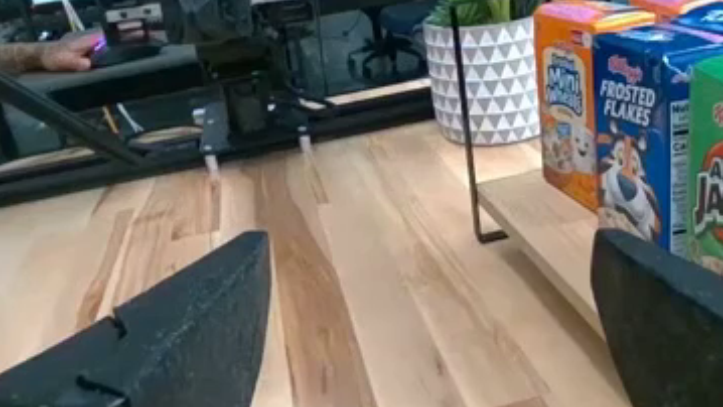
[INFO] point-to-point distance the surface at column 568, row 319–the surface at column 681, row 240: 10.7 cm.
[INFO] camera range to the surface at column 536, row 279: 44.6 cm.
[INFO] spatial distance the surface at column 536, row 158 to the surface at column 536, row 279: 21.4 cm.
